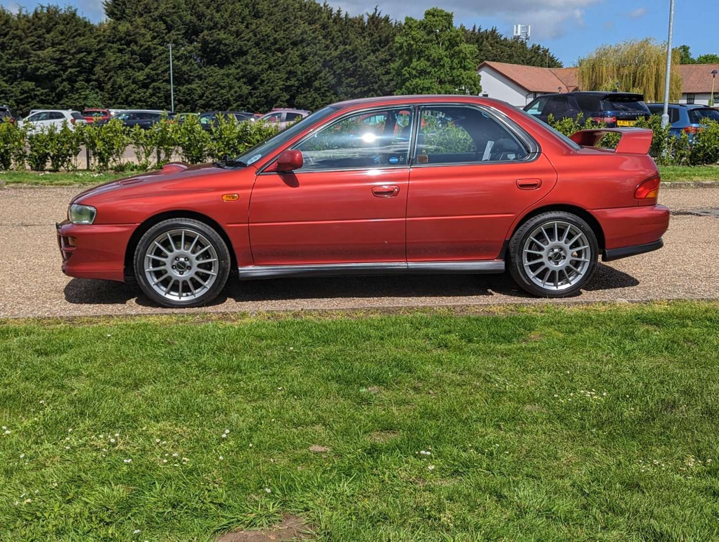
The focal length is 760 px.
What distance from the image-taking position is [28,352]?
4.98m

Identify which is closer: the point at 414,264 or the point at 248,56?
the point at 414,264

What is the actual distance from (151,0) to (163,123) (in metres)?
55.2

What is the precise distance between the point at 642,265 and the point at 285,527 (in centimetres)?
595

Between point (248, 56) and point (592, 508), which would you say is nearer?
point (592, 508)

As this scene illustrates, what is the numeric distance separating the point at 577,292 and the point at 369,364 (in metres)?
2.62

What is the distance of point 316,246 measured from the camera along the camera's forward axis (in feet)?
20.3

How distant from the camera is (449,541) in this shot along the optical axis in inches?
113

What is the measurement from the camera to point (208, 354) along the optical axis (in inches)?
195

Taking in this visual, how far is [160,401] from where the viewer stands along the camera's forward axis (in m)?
4.18

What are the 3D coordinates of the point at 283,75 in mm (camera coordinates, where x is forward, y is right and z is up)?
(68625, -6844, 17625)

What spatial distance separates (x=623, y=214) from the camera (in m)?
6.39

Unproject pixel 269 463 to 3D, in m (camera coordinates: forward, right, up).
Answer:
(3.46, -0.41, -0.88)

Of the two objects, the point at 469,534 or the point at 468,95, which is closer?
the point at 469,534

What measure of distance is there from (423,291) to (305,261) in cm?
122

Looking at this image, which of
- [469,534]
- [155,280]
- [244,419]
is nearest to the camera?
[469,534]

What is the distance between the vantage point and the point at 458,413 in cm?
400

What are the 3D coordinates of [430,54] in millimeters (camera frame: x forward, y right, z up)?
(60750, 5640, 17308)

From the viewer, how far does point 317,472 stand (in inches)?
133

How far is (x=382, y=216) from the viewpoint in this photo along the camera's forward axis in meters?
6.16

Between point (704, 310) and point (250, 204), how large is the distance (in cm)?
366

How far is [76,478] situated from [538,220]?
424 cm

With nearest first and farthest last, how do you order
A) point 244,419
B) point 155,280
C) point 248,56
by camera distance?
point 244,419
point 155,280
point 248,56
